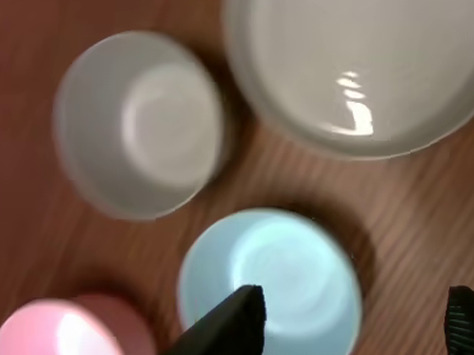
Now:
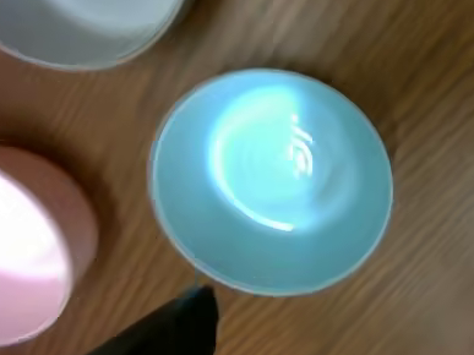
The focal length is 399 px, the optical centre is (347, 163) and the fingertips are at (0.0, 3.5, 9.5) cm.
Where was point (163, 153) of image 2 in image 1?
[190, 272]
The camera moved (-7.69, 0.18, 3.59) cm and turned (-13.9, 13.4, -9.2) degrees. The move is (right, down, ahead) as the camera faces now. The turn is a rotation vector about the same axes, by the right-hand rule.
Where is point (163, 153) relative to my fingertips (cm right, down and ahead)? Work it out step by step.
Match in image 1: (190, 272)
Lens distortion: small
With the camera's turn undone = (190, 272) rotated by (13.9, -13.4, 9.2) degrees = (66, 143)
Shift in x = 66 - 163 = -97 px
Pixels from centre = 66 - 347 = -281 px
Depth = (focal length × move right - pixels from centre × move ahead) / shift = (399 × (-7.69) - (-281) × 3.59) / (-97) = (-3068.31 - (-1008.79)) / (-97) = -2059.52 / (-97) = 21.2 cm
Right of the camera = (x - centre x) × depth / focal length = (163 - 347) × 21.2 / 399 = -9.8 cm
Down from the camera = (y - centre y) × depth / focal length = (153 - 163) × 21.2 / 399 = -0.5 cm
Offset = (right, down, depth) - fingertips = (-9.8, -0.5, 21.2) - (0.0, 3.5, 9.5) = (-9.8, -4.0, 11.7) cm
Is that point where the fingertips would close? no
